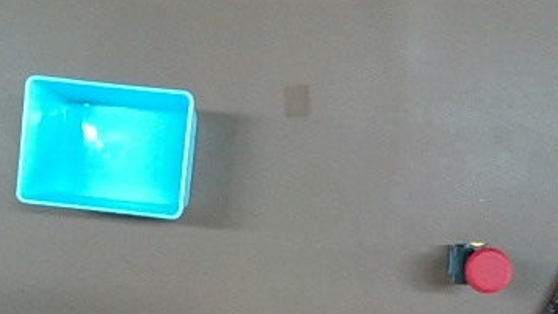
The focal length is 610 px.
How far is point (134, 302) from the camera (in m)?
0.589
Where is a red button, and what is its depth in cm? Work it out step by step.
Position in the image: (488, 267)
Endpoints: (472, 253), (505, 287)
Apparent size = √((505 − 472)² + (287 − 253)²) = 47 px
Actual size ≈ 3.9 cm
Distance from the camera = focal length × actual size ÷ apparent size = 610 × 3.9 ÷ 47 = 50.6 cm
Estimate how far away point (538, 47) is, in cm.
56.9
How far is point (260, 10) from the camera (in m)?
0.571
